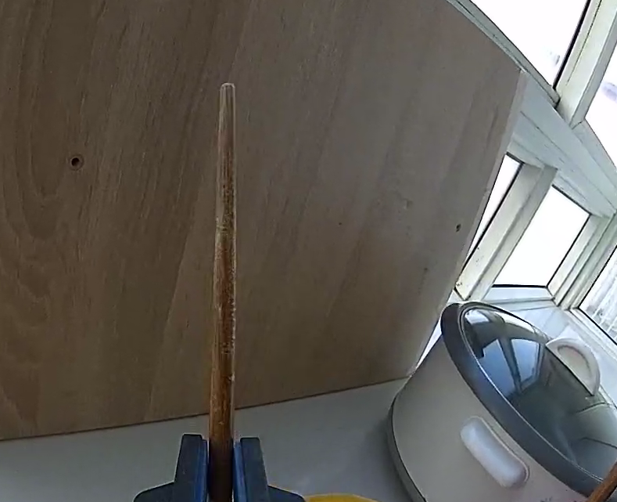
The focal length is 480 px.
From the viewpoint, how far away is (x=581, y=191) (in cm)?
103.4

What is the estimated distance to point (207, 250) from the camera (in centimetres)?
33.1

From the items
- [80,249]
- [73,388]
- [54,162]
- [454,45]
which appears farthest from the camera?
[454,45]

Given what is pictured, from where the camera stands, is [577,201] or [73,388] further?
[577,201]

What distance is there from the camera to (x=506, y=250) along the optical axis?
897 millimetres

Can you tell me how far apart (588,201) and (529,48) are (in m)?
0.618

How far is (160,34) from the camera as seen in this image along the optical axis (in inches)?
9.78

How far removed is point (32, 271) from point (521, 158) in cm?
80.8

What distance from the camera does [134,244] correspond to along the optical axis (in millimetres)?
292

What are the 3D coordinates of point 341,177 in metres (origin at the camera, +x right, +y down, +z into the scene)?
(0.027, -0.059, 0.384)

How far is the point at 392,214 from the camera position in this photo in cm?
44.7

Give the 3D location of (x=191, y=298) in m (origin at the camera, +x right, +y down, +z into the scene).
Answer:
(-0.084, 0.034, 0.339)

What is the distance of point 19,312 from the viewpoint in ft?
0.837

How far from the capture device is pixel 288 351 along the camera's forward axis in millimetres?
433

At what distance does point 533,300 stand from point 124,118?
1.307m

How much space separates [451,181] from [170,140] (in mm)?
312

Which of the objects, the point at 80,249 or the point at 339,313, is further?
the point at 339,313
